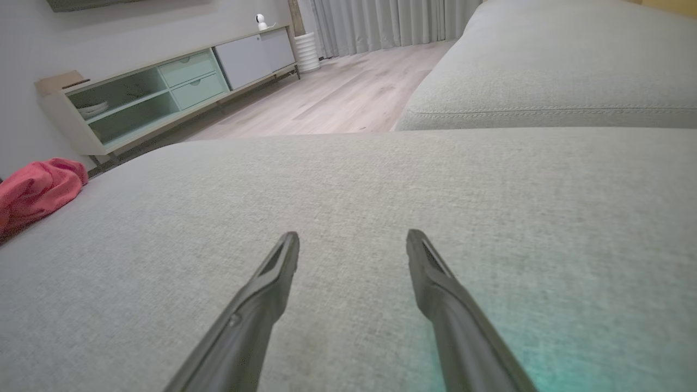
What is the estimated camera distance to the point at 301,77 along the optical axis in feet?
9.448

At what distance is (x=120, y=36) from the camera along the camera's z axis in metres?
1.676

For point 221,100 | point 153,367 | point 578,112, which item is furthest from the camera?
point 221,100

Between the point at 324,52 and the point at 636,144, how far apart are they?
4.084 meters

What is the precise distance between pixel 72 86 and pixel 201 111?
96.0 cm

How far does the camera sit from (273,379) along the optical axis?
0.095 m

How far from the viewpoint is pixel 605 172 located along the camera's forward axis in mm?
145

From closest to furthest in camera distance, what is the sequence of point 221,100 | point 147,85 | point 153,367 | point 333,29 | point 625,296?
point 625,296, point 153,367, point 147,85, point 221,100, point 333,29

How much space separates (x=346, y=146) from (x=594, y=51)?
1.392ft

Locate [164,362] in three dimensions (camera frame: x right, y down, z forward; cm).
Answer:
(-7.8, 6.1, 11.1)

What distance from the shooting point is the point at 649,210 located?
0.116 meters

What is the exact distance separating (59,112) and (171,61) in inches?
27.00

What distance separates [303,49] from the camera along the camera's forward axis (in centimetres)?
283.2

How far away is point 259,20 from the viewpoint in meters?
2.404

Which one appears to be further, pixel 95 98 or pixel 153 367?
pixel 95 98

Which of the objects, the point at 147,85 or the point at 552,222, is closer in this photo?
the point at 552,222

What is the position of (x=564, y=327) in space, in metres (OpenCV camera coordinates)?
(0.071, 0.036, 0.086)

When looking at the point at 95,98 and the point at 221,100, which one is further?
the point at 221,100

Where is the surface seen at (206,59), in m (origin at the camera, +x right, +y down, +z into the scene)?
(-1.019, -1.135, 1.884)

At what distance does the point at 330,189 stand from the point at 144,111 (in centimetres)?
219.1

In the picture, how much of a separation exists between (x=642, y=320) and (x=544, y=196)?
0.231 feet

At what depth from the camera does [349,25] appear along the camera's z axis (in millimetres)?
3253

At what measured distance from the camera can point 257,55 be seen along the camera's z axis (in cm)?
226.6
